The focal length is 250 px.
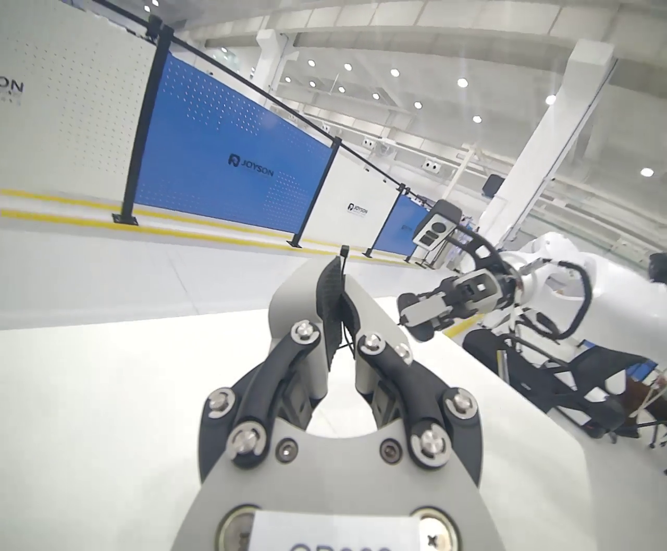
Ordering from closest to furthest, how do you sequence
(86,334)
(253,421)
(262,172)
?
(253,421), (86,334), (262,172)

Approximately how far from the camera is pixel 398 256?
4.080 meters

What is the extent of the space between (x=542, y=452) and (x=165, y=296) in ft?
5.002

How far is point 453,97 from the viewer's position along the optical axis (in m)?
4.629

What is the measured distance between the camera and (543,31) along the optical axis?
9.881ft

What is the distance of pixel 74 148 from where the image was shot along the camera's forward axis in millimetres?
1246

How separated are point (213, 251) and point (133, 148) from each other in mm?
790

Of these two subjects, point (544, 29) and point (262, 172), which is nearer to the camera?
point (262, 172)

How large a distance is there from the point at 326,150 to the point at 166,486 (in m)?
2.461

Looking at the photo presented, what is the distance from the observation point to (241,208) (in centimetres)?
211.0

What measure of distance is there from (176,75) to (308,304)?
1948 mm

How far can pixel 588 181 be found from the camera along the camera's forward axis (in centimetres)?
428.0

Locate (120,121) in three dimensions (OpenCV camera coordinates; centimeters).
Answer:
(-122.5, -86.1, 130.2)

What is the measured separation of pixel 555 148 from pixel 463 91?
2.167 meters

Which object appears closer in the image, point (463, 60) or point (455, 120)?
point (463, 60)

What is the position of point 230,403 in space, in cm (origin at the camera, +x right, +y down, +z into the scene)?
(-3.2, 3.7, 7.2)

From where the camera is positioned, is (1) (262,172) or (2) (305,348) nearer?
(2) (305,348)

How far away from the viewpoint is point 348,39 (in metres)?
4.756

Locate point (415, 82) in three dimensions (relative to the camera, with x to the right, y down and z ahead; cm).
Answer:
(151.6, -385.2, 479.4)

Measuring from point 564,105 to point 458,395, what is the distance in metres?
4.912

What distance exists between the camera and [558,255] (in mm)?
309

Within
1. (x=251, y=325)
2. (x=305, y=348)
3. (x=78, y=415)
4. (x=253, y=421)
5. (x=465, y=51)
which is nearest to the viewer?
(x=253, y=421)

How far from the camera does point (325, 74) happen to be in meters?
5.352
